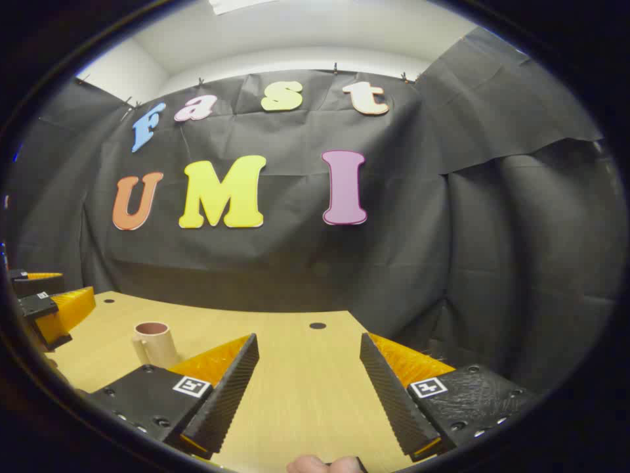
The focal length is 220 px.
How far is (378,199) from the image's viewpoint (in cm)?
75.2

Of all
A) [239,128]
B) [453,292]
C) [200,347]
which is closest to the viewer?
[200,347]

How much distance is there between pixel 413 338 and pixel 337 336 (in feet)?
1.38

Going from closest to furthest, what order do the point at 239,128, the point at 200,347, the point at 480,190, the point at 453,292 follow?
the point at 200,347
the point at 480,190
the point at 453,292
the point at 239,128

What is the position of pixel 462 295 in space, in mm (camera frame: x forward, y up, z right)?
(619, -245, 560)

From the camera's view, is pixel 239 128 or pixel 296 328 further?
pixel 239 128

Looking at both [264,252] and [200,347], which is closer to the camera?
[200,347]

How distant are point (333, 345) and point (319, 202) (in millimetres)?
538

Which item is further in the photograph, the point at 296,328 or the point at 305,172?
the point at 305,172

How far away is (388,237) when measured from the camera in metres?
0.75

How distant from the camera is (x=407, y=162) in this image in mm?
753

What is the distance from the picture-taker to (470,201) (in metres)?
0.61

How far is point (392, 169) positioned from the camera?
2.486ft

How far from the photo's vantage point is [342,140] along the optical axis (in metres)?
0.78

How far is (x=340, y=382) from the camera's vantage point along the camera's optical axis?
0.33 metres

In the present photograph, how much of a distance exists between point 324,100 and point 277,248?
826 mm

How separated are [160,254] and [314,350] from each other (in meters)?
0.74

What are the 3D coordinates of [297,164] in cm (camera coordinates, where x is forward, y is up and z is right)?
(78.0, 32.0, -6.7)

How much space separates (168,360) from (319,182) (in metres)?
0.77

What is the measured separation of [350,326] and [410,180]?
0.65m

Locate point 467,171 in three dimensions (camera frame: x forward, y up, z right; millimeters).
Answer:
(609, 285, 581)

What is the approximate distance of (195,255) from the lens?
72.2 cm

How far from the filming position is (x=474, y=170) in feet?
1.89
